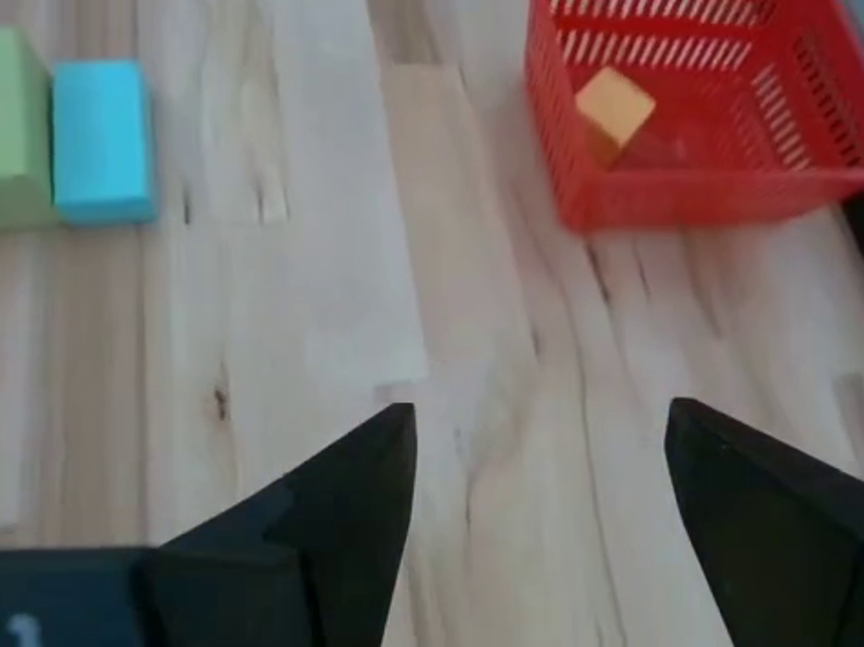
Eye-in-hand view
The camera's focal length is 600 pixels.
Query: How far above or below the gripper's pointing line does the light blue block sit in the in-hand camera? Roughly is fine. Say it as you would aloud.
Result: forty-three millimetres up
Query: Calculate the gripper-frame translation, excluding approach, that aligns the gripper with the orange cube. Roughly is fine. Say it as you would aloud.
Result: forty-three millimetres right / fifty-four millimetres up
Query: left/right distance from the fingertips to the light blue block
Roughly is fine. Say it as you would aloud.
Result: one hundred forty-eight millimetres left
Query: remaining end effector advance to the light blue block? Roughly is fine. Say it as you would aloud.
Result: one hundred twenty-three millimetres
